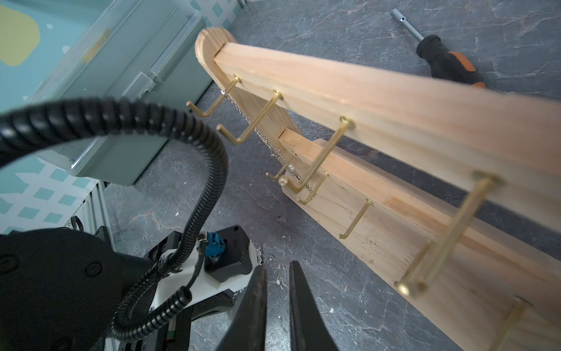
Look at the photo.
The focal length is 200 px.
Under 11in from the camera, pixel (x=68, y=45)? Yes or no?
no
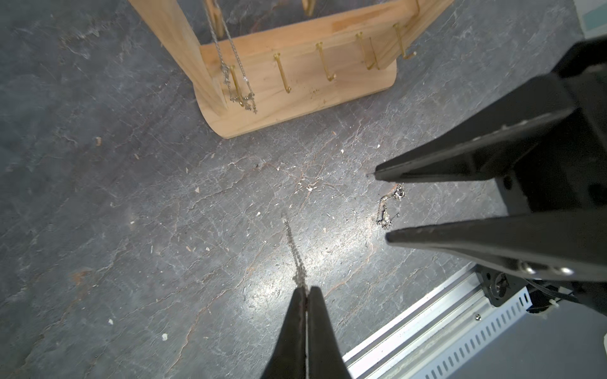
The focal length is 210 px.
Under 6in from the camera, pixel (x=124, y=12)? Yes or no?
no
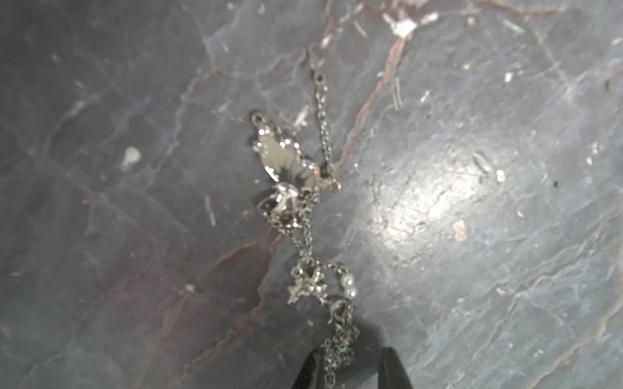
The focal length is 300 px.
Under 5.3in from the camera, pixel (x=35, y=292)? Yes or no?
yes
